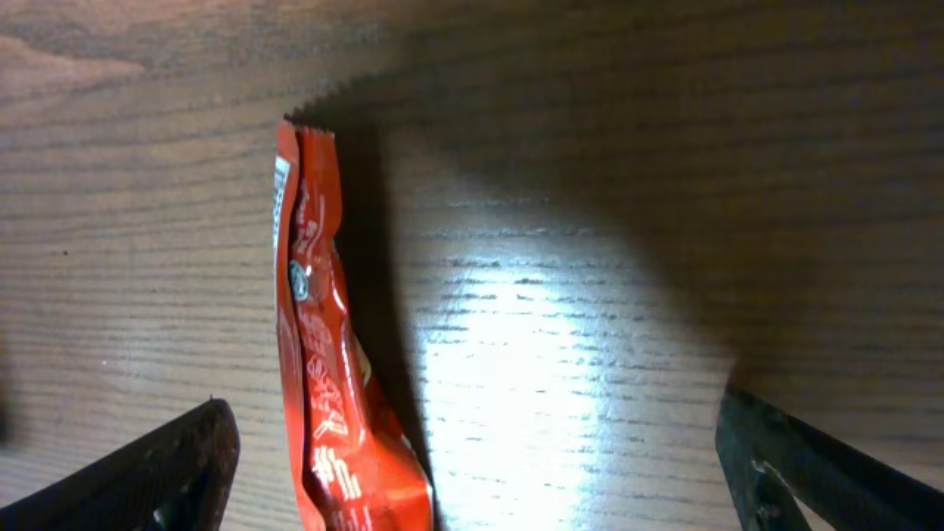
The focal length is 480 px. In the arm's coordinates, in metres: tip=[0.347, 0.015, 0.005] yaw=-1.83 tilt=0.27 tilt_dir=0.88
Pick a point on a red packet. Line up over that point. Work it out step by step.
Red packet: pixel (359, 478)
Where the gripper would land: (485, 390)
Offset right in the image ≈ -0.026 m
Offset up in the image ≈ -0.018 m
Image right, in the arm's axes = (cos(yaw), sin(yaw)) = (cos(-1.83), sin(-1.83)) = (-0.256, -0.967)
Image up, in the arm's axes = (-sin(yaw), cos(yaw)) = (0.967, -0.256)
Move = offset right * image right + offset up * image up = -0.026 * (-0.256, -0.967) + (-0.018) * (0.967, -0.256) = (-0.011, 0.030) m
Target = tip + move = (0.347, 0.015) + (-0.011, 0.030) = (0.336, 0.045) m
Distance to move = sqrt((-0.011)^2 + 0.030^2) = 0.032 m
Already lined up (within 0.02 m)? 0.032 >= 0.02, so no
